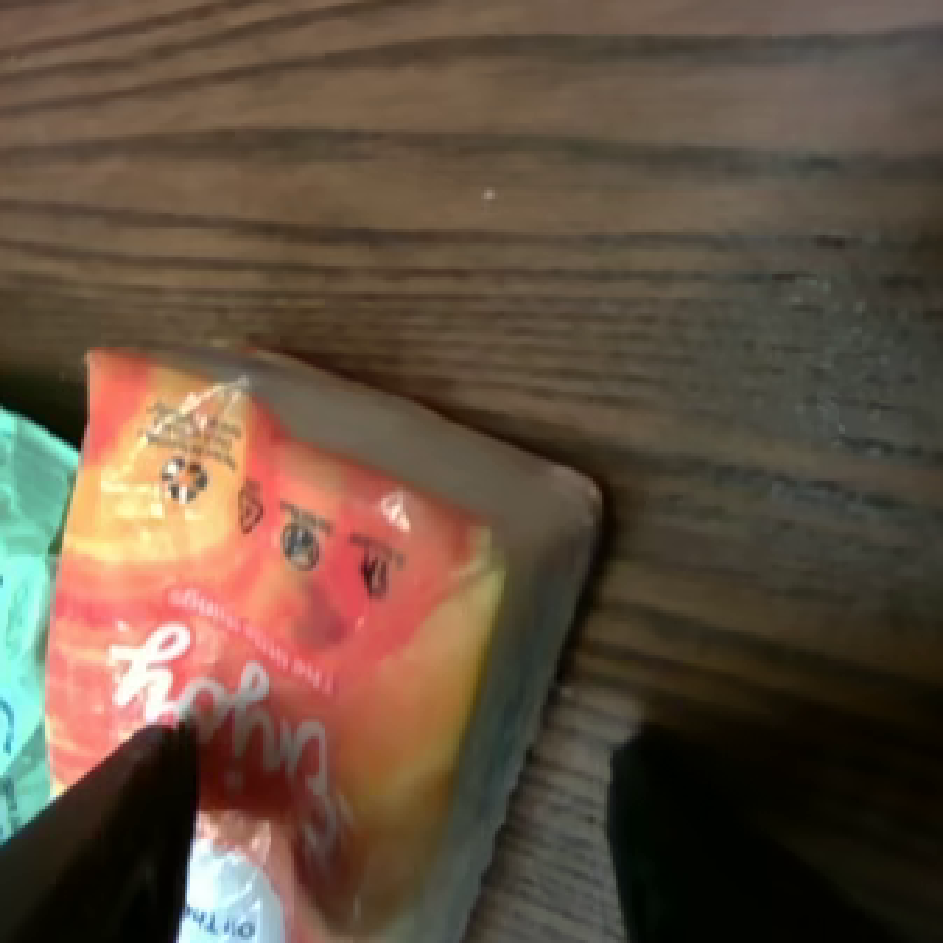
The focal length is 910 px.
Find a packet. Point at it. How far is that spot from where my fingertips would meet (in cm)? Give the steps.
Where the fingertips would meet: at (403, 777), depth ≈ 9.5 cm
Packet: at (323, 561), depth ≈ 8.3 cm
Forward = object depth − fingertip depth = 8.3 − 9.5 = -1.2 cm
Right of the fingertips ≈ -0.7 cm
Down from the fingertips ≈ -2.4 cm
Distance = √(forward² + right² + down²) = √((-1.2)² + (-0.7)² + (-2.4)²) = 2.8 cm
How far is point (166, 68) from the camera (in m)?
0.119
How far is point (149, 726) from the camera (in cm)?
9.0
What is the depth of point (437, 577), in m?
0.078
